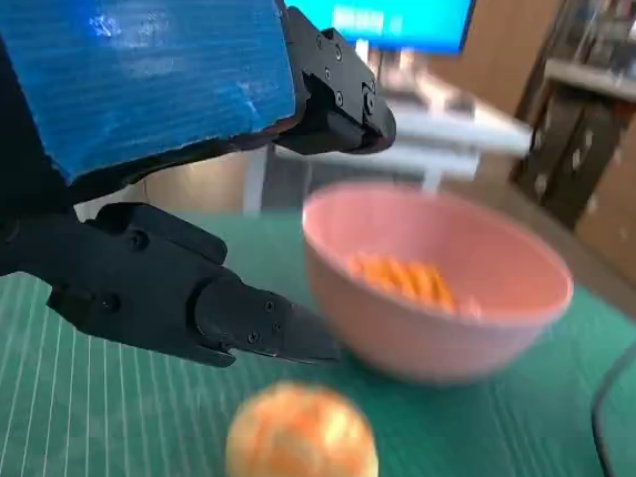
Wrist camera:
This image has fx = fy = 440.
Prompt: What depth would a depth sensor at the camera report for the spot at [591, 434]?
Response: 12.2 in

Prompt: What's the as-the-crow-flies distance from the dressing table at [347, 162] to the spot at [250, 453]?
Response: can't see any dressing table

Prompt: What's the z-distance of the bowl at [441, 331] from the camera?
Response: 9.7 in

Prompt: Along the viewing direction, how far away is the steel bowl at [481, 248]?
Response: steel bowl not visible

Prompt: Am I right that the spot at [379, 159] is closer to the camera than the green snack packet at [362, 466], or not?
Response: green snack packet not found

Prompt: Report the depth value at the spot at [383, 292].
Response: 9.8 in

